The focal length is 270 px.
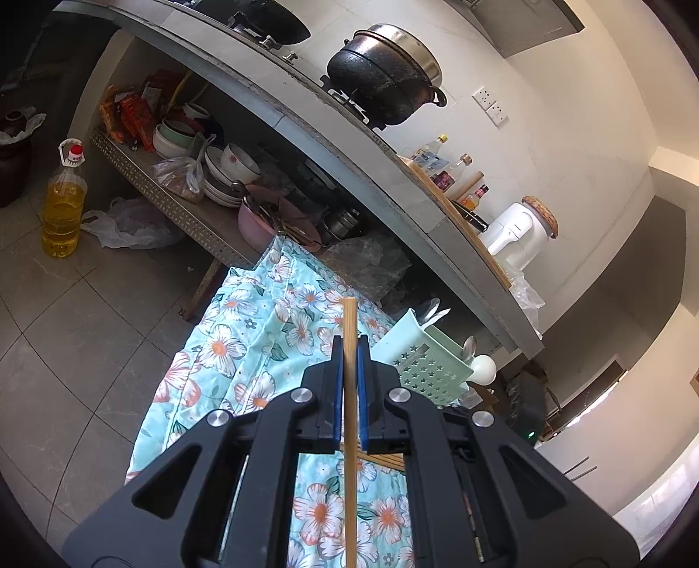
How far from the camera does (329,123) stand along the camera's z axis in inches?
16.56

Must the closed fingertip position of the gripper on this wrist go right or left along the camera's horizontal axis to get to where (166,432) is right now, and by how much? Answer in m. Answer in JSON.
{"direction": "left", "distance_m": 0.152}

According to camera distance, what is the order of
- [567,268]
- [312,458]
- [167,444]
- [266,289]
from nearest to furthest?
[167,444] → [312,458] → [266,289] → [567,268]

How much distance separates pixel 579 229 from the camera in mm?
1078

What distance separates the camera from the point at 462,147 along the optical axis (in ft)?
3.051

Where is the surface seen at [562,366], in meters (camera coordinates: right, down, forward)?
(3.590, 1.514, 3.334)

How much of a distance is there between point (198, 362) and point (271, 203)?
1.987 feet

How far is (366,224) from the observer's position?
984 mm

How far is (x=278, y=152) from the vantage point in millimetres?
848

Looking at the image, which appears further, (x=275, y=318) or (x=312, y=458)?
(x=275, y=318)

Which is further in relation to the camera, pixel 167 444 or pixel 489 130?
pixel 489 130

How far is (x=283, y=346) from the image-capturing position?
328 millimetres

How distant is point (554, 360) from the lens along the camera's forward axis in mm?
3500

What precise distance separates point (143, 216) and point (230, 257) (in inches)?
19.22

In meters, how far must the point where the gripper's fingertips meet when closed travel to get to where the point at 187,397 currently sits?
0.187

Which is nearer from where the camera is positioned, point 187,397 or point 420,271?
point 187,397

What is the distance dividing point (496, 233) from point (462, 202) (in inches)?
7.73

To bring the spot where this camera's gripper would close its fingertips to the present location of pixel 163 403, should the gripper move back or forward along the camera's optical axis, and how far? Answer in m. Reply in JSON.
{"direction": "forward", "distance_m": 0.046}

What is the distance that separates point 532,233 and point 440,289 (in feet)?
1.405

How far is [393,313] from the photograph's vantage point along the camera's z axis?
854 millimetres

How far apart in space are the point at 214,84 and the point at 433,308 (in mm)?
602

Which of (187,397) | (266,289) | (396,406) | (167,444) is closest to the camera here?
(396,406)

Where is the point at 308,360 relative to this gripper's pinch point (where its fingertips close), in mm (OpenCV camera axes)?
(-57, 75, 210)

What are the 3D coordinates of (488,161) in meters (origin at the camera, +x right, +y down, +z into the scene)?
(0.580, -0.493, 0.949)

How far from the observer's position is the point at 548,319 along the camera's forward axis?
1.365m

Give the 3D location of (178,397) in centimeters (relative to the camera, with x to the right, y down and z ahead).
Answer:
(-16.2, 11.2, 19.5)

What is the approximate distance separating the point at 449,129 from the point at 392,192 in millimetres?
674
